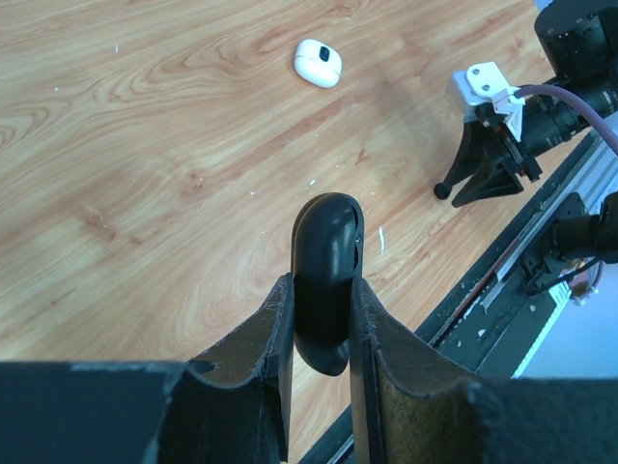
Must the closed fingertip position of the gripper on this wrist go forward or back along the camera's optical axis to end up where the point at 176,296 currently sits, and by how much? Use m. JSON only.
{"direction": "forward", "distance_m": 0.223}

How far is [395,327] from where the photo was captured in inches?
3.84

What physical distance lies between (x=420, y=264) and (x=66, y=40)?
42.3 centimetres

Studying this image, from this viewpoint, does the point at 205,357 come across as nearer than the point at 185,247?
Yes

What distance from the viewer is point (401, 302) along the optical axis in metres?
0.483

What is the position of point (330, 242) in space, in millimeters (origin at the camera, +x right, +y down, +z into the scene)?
(7, 3, 137)

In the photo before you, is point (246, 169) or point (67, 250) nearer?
point (67, 250)

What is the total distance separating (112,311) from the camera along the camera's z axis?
0.348m

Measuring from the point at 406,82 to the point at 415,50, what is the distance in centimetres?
5.5

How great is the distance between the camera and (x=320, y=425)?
41.5 cm

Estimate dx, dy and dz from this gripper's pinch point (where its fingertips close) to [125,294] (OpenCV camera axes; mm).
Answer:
(-159, 33, 205)

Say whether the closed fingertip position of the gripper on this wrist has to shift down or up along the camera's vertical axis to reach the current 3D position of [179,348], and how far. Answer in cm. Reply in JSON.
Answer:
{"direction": "down", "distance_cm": 8.2}

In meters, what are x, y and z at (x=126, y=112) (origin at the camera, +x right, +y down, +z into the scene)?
(-0.161, -0.105, 0.375)

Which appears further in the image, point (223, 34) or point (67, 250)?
point (223, 34)

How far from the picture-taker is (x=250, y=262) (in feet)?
1.337

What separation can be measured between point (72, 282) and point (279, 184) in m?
0.205

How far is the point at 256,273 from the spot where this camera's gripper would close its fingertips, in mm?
266

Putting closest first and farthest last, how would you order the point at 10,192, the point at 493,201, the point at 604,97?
the point at 10,192 → the point at 604,97 → the point at 493,201

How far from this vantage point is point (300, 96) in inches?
18.12

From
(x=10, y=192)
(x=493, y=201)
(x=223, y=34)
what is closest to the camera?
(x=10, y=192)

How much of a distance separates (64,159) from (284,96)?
0.720 feet

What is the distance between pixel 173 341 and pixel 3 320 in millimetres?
123

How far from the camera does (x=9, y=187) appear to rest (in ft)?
1.077

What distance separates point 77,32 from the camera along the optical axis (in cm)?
36.6

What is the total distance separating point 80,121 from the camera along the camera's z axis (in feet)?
1.173

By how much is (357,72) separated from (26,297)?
15.98 inches

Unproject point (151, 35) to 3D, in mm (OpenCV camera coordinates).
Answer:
(-147, -183, 395)
